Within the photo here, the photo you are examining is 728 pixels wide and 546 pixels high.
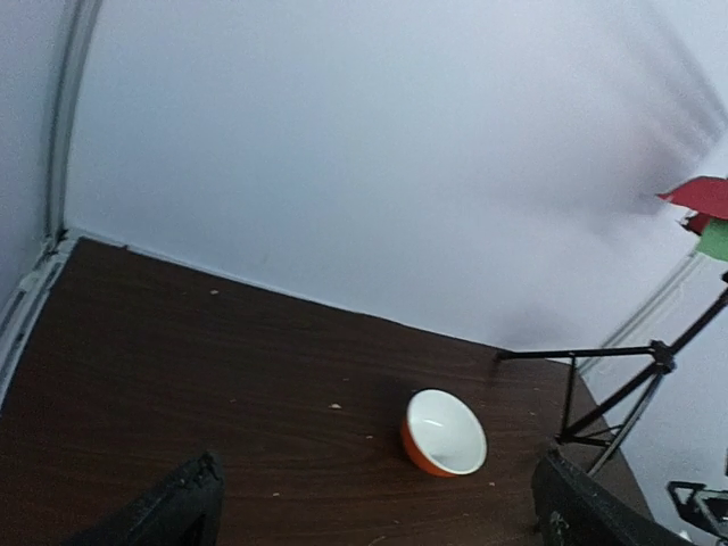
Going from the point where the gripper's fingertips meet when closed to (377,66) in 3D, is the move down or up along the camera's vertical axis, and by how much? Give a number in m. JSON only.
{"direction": "up", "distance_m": 0.293}

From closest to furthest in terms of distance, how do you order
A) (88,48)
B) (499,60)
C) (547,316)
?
1. (88,48)
2. (499,60)
3. (547,316)

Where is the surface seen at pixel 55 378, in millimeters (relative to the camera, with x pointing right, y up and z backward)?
(-305, -90, -270)

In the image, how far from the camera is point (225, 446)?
331 mm

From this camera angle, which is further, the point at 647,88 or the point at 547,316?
the point at 547,316

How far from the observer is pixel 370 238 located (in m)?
0.53

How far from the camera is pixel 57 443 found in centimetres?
23.3

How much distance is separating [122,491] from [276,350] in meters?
0.25

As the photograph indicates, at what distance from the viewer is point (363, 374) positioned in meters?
0.51

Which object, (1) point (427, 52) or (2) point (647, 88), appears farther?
(2) point (647, 88)

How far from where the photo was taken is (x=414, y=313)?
64.6 centimetres

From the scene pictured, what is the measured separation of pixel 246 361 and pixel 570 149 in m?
0.53

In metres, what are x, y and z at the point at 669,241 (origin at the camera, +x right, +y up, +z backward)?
(0.668, 0.096, -0.688)

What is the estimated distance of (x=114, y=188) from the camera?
394mm

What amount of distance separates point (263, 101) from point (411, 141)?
7.20 inches

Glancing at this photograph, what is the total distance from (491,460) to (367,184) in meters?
0.43

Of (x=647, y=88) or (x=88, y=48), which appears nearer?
(x=88, y=48)

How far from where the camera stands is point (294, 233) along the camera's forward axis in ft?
1.64

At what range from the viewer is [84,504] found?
214 millimetres

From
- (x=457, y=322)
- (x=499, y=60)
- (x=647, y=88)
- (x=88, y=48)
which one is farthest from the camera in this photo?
(x=457, y=322)

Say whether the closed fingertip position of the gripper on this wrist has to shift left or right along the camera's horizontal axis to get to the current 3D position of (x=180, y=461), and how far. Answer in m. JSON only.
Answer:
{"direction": "left", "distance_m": 0.179}

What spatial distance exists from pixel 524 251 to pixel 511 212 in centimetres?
9.4

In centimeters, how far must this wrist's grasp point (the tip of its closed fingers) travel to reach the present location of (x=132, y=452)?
29.9

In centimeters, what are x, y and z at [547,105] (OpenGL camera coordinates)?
(23.2, 24.0, -44.0)

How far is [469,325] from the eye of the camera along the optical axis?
705 mm

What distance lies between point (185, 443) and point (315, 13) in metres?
0.45

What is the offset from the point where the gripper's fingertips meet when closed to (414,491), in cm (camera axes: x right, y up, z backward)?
(4.6, -19.2, -31.0)
